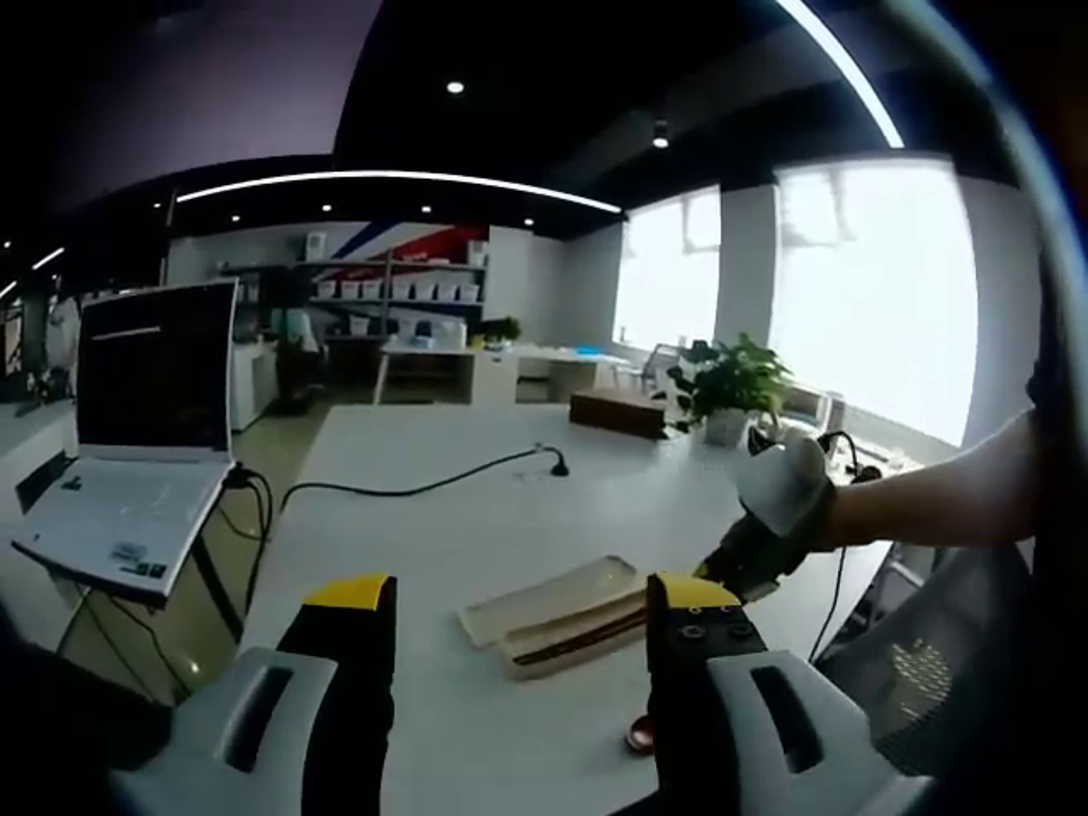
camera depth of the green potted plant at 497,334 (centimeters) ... 357
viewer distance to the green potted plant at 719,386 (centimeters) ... 100
